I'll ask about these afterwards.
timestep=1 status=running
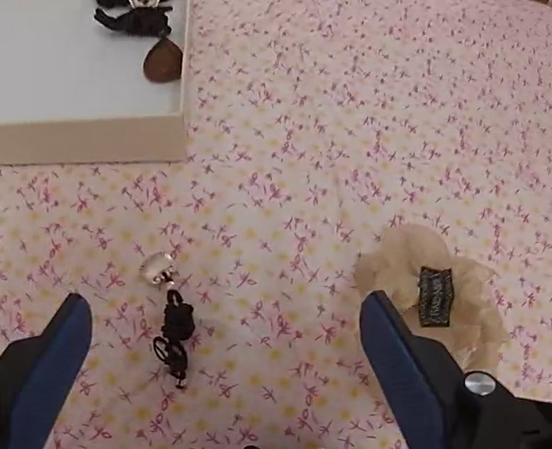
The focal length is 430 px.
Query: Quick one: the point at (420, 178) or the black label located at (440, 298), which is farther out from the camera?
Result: point at (420, 178)
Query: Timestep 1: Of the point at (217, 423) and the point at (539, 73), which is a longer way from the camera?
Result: point at (539, 73)
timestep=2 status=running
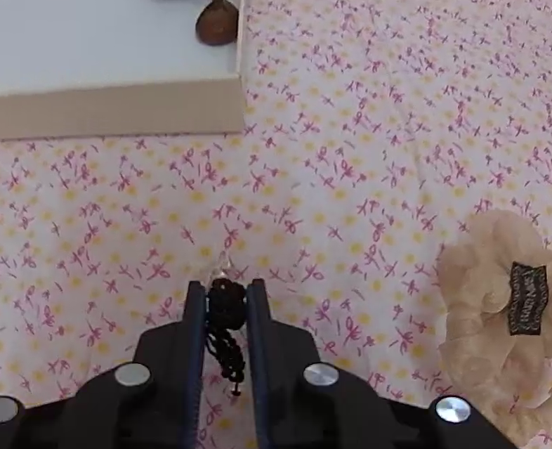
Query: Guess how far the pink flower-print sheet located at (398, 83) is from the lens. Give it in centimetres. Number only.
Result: 19.7
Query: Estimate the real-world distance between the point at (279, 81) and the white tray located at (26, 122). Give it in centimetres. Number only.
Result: 12.1
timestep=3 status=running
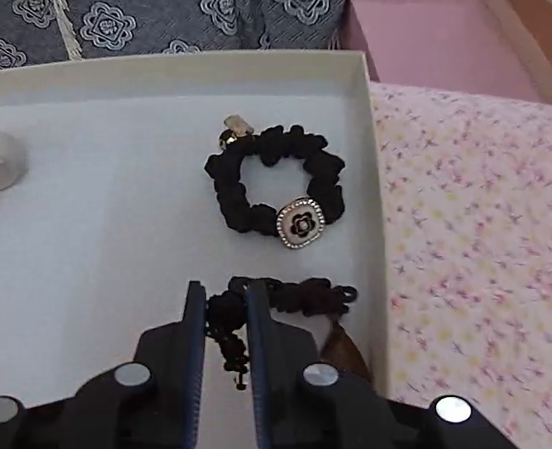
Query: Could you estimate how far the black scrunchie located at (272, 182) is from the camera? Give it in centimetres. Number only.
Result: 22.0
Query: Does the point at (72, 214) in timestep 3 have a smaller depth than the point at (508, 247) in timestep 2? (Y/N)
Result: N.
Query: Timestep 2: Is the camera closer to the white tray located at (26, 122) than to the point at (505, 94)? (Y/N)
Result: Y.
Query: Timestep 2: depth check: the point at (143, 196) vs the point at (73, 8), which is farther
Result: point at (73, 8)
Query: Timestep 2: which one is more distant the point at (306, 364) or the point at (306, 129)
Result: point at (306, 129)
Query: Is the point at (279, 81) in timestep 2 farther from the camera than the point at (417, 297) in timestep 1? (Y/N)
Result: Y.
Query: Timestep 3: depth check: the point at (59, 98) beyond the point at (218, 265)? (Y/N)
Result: Y.
